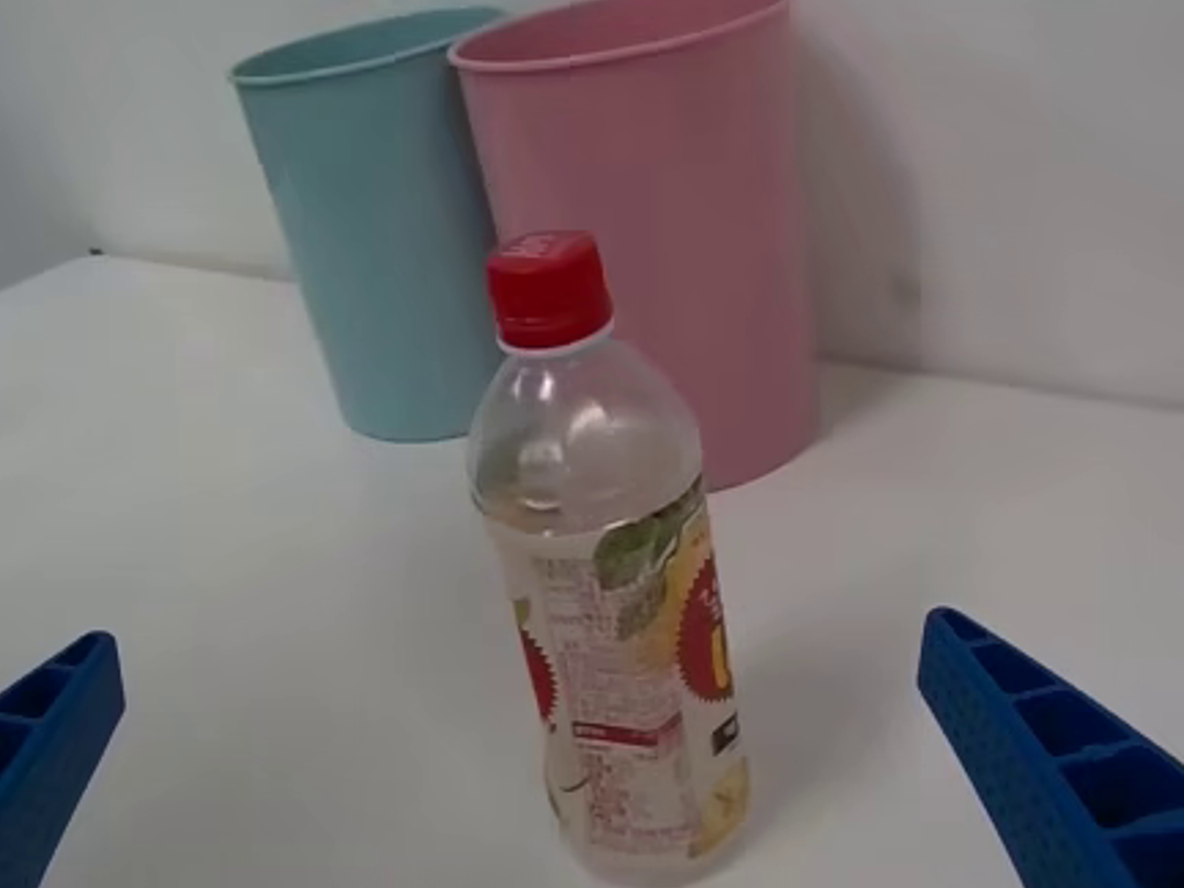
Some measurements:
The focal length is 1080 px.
### closer one? the bins / the bottle
the bottle

### Hey, how wide's the bottle, in centimeters? Roughly is fine.
about 6 cm

### Estimate the distance that separates the bottle located at (x=604, y=576) and the bins located at (x=609, y=204). (in centimeters) Roughly is fine.
about 22 cm

